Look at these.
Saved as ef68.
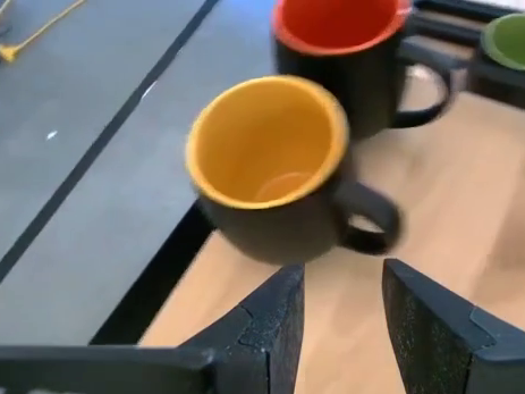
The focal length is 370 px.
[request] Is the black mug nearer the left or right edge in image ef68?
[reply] right
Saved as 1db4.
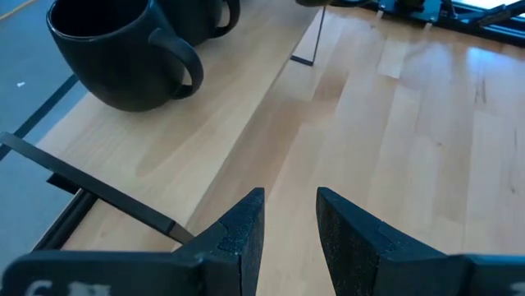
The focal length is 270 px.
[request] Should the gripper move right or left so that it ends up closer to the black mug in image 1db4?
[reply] left
